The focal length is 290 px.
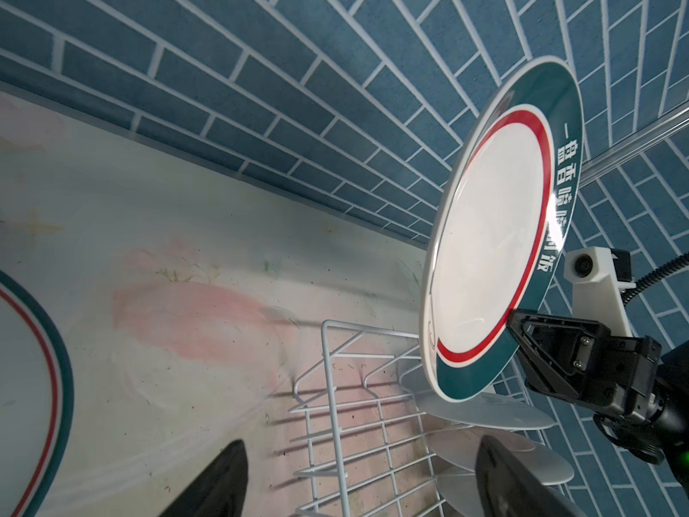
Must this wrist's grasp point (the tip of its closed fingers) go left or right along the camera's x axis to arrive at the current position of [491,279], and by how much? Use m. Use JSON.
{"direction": "right", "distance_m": 0.123}

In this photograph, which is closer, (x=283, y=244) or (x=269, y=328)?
(x=269, y=328)

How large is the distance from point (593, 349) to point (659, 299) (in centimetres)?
56.2

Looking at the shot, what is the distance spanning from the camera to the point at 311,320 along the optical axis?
1.238 ft

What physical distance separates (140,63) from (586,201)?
2.800 ft

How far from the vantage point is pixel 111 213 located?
27.9 centimetres

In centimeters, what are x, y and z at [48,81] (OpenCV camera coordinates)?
(-27.1, -15.1, 29.7)

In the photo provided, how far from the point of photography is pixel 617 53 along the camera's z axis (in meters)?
0.42

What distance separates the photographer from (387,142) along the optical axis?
1.485 feet

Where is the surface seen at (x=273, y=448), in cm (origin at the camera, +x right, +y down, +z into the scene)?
(-6.8, 17.2, 27.1)

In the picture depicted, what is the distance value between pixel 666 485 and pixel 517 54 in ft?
2.55

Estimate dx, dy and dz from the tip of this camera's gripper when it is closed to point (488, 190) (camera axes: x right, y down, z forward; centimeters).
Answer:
(9.9, -10.2, 11.5)

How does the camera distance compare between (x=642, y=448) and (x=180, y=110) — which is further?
(x=180, y=110)

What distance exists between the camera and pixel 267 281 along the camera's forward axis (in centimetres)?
35.9

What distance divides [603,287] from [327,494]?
324 millimetres

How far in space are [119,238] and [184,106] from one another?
0.16 metres

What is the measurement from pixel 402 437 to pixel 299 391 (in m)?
0.18

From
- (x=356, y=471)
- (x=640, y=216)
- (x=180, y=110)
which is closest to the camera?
(x=356, y=471)

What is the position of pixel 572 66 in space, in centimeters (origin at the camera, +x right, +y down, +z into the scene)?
(32.9, -25.5, 41.9)

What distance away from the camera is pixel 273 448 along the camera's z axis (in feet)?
0.89

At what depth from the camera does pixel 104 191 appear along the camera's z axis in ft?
0.93

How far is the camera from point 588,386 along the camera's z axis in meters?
0.21

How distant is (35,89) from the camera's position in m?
0.30

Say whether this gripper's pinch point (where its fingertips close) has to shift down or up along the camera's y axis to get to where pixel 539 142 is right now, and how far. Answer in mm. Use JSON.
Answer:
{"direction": "up", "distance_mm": 140}

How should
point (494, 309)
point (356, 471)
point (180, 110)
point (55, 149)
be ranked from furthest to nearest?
1. point (180, 110)
2. point (356, 471)
3. point (55, 149)
4. point (494, 309)

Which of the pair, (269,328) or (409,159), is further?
(409,159)

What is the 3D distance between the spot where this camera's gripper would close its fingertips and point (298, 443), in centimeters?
24.1
